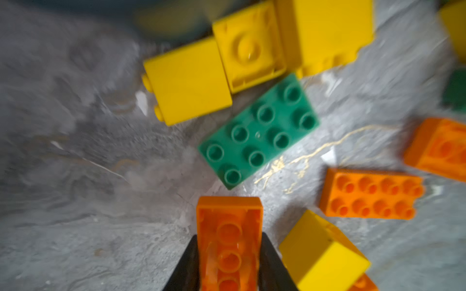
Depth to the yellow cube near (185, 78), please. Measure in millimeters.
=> 85 mm
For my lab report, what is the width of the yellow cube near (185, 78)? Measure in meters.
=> 0.038 m
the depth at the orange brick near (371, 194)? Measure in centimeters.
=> 11.0 cm
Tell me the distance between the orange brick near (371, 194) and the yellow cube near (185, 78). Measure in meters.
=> 0.137 m
